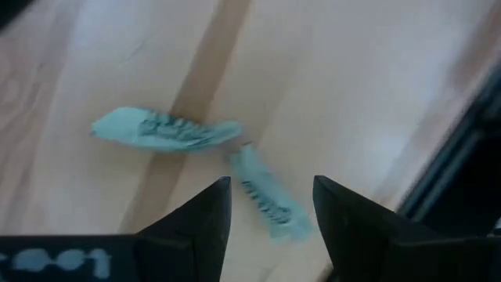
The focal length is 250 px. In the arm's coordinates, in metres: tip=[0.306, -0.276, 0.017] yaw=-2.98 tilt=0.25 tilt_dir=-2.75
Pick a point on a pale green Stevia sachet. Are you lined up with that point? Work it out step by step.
Pale green Stevia sachet: at (268, 200)
Going straight down, the gripper lands at: (262, 169)
Offset right in the image ≈ 0.003 m
Offset up in the image ≈ -0.017 m
Image right, in the arm's axes = (cos(yaw), sin(yaw)) = (cos(-2.98), sin(-2.98)) = (-0.987, -0.161)
Image up, in the arm's axes = (-sin(yaw), cos(yaw)) = (0.161, -0.987)
Move = offset right * image right + offset up * image up = 0.003 * (-0.987, -0.161) + (-0.017) * (0.161, -0.987) = (-0.006, 0.016) m
New position = tip + move = (0.306, -0.276) + (-0.006, 0.016) = (0.300, -0.260) m
Length of the move = sqrt((-0.006)^2 + 0.016^2) = 0.017 m
Lined up (within 0.02 m)? 0.017 < 0.02, so yes
